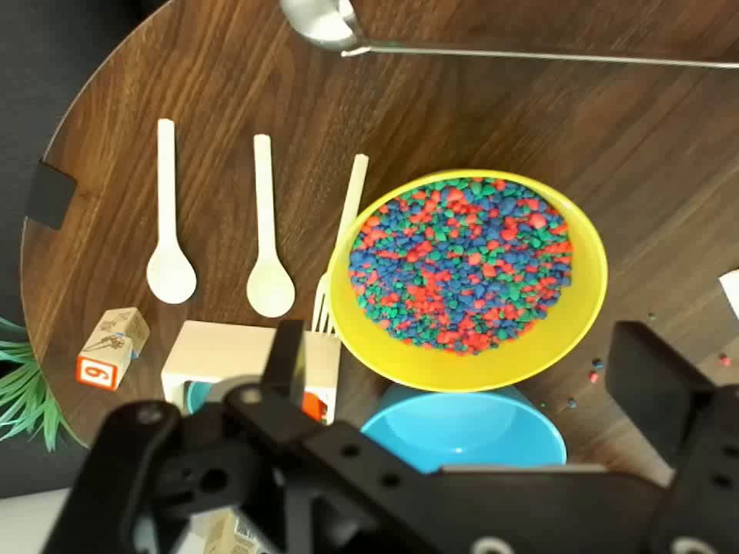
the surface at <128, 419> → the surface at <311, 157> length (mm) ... 297
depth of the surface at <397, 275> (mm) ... 397
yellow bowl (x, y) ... <569, 322>
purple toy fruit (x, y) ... not in this picture
